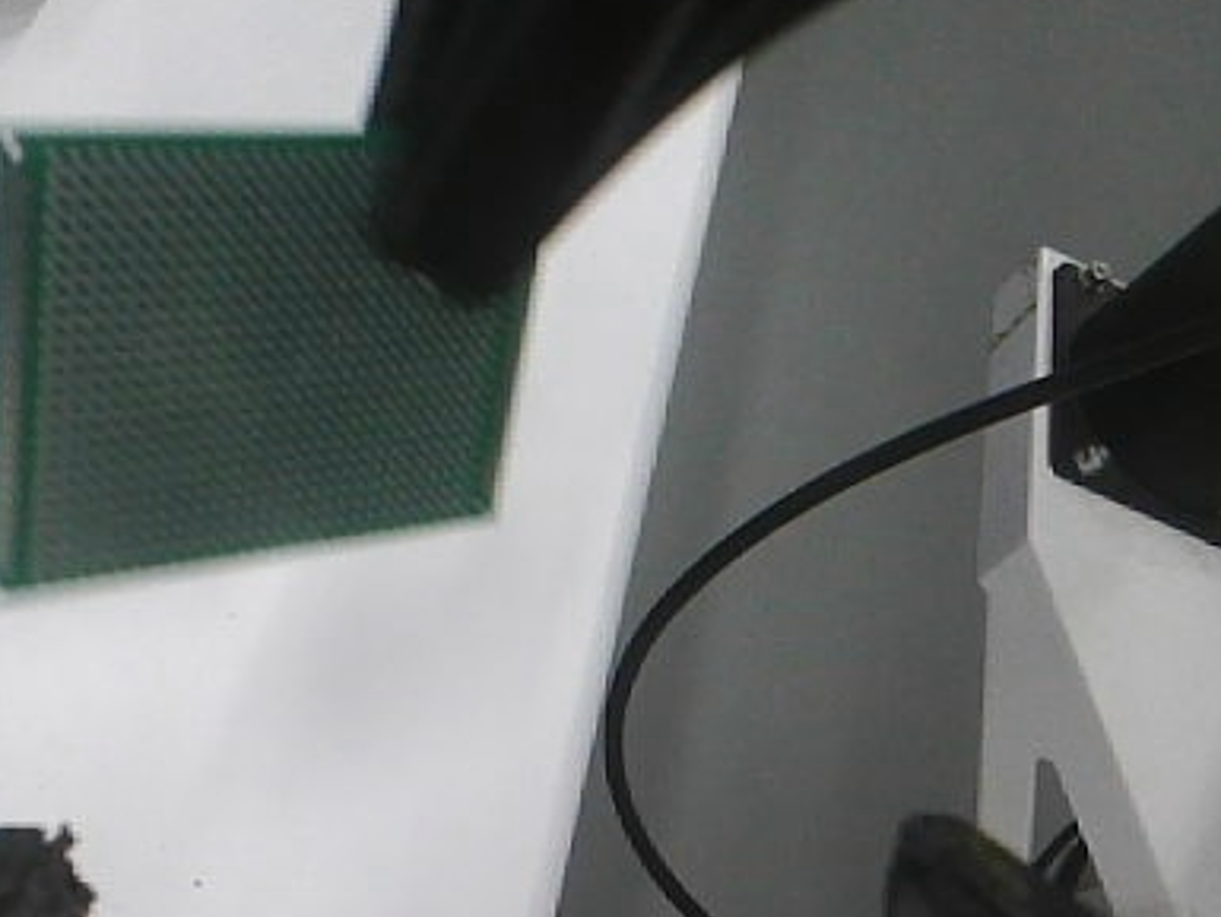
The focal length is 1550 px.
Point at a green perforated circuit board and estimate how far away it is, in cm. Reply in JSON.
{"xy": [220, 382], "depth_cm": 14.6}
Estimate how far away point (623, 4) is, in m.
0.176
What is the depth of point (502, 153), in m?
0.173
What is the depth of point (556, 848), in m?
0.312
